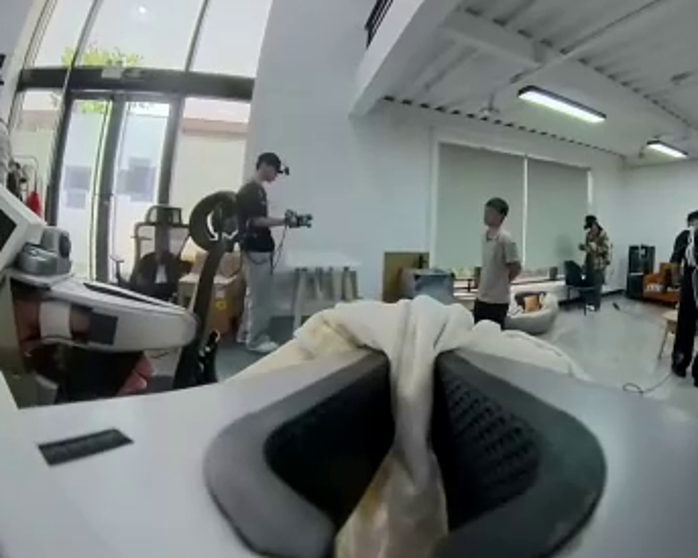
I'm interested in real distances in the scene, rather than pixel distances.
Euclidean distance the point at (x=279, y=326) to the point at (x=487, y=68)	11 ft
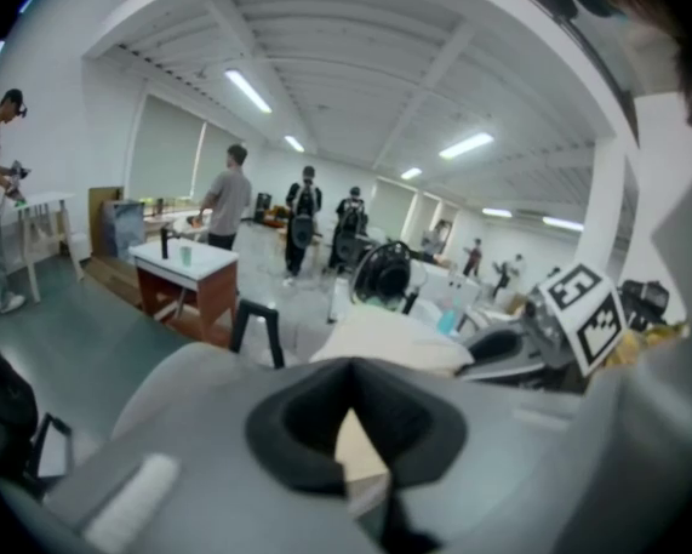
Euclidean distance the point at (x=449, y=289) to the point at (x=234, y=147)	13 ft
